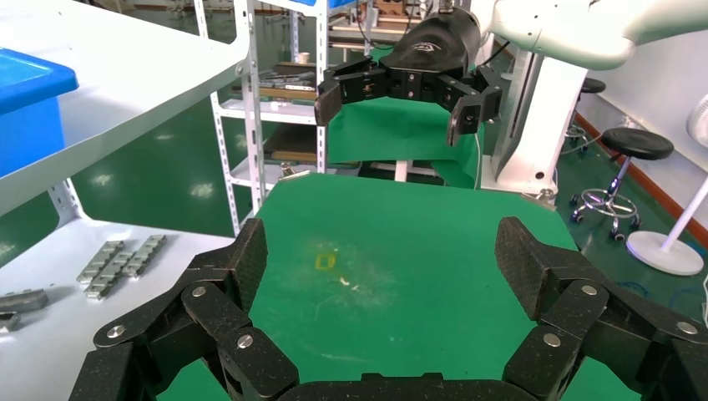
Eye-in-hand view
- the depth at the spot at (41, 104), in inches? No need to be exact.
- Estimated at 10 in.
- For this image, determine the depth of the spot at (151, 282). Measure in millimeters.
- 678 mm, roughly.
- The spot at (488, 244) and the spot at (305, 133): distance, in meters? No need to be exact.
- Around 1.45 m.
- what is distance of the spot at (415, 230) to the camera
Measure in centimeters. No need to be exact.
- Maybe 67 cm.
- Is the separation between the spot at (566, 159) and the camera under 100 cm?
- no
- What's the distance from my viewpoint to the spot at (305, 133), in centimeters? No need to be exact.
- That's 194 cm.
